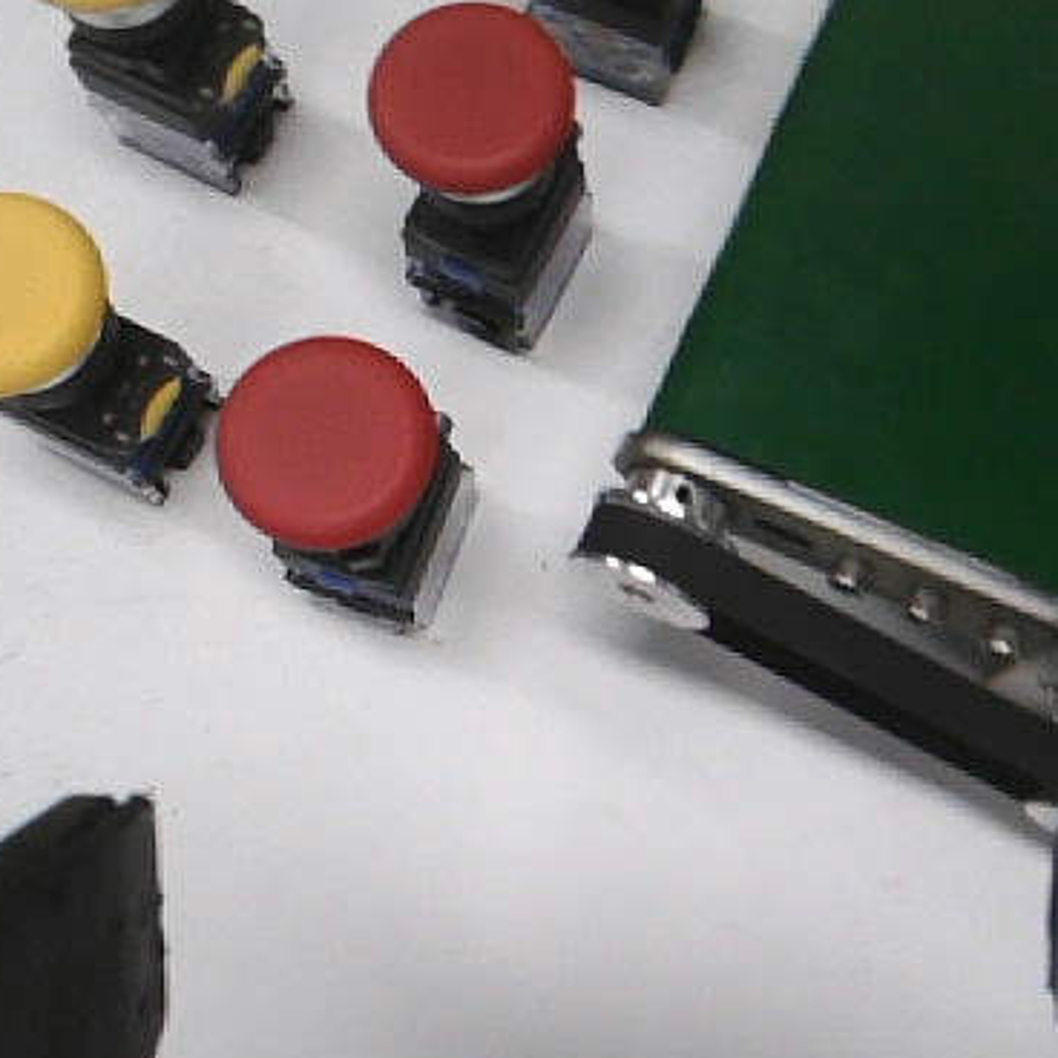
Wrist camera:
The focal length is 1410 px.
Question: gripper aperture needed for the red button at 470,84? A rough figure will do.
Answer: Maybe 4 centimeters.

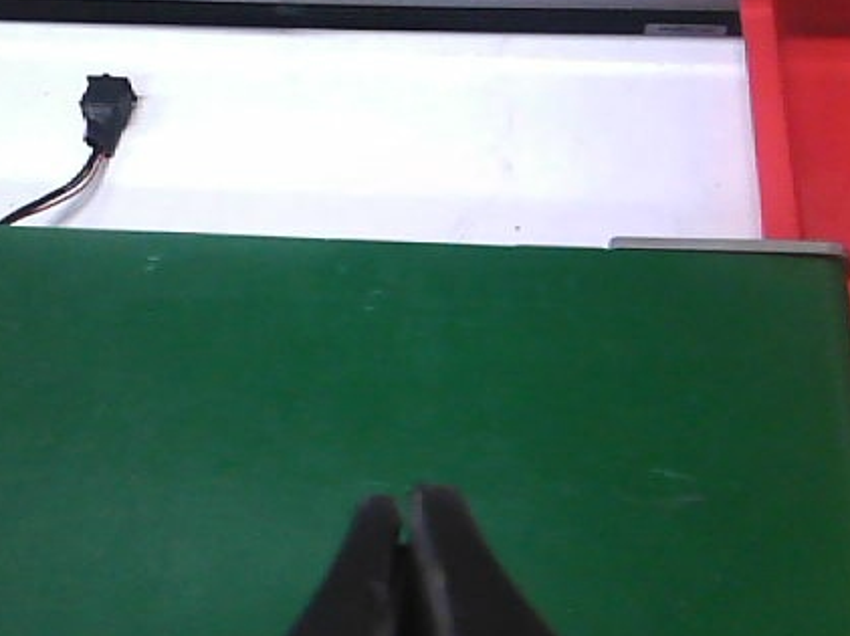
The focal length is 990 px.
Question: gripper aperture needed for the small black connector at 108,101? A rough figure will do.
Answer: Maybe 2 centimeters.

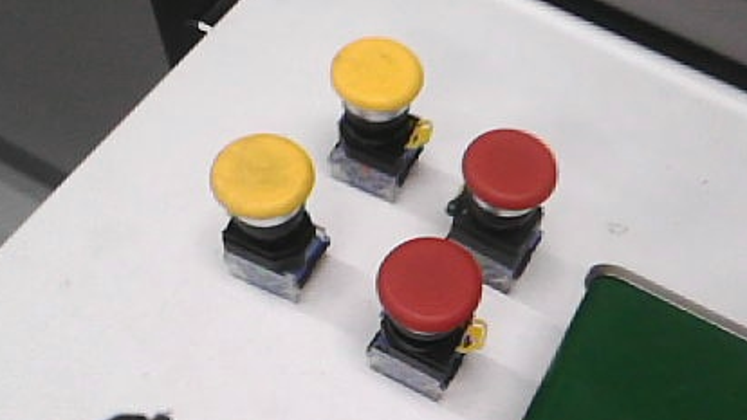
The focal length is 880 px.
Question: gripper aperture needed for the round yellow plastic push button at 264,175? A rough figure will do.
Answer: Maybe 4 centimeters.

